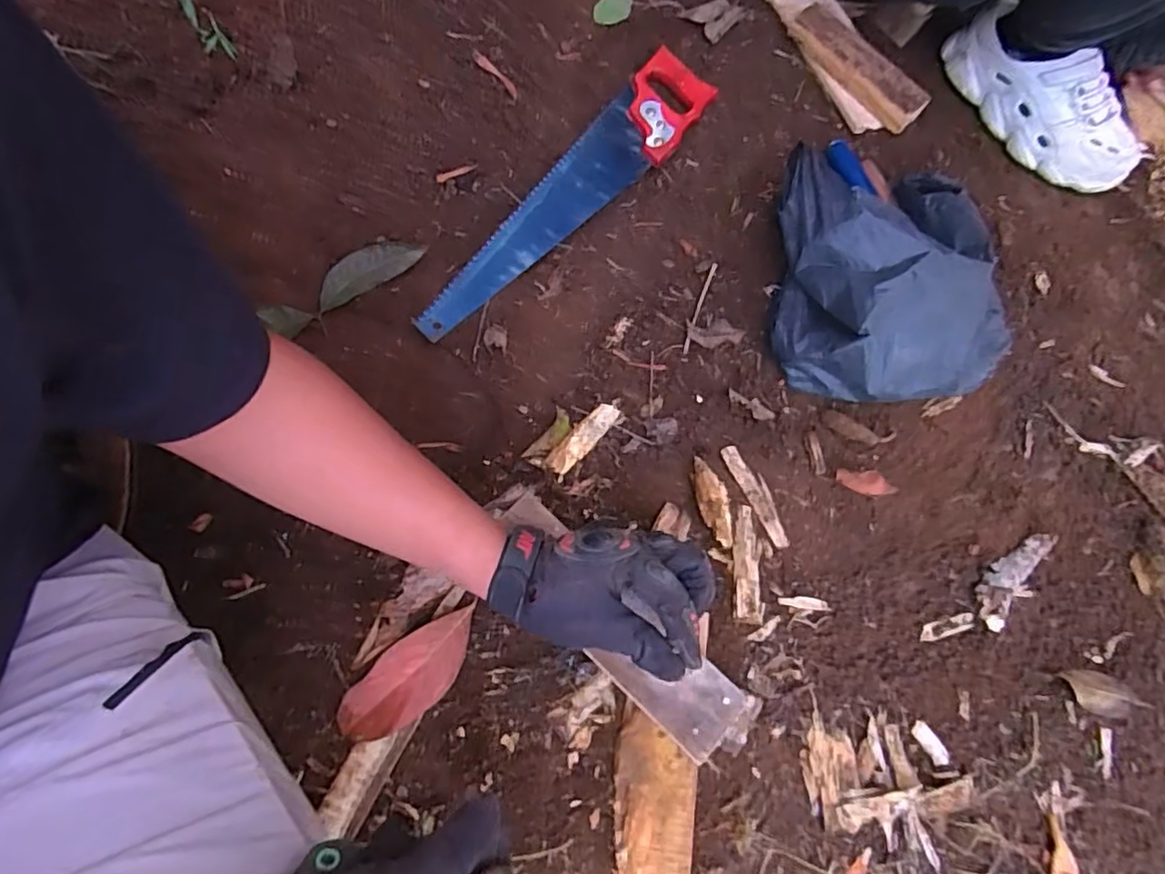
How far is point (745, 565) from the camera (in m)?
0.547
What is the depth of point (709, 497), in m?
0.567
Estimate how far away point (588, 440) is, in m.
0.578
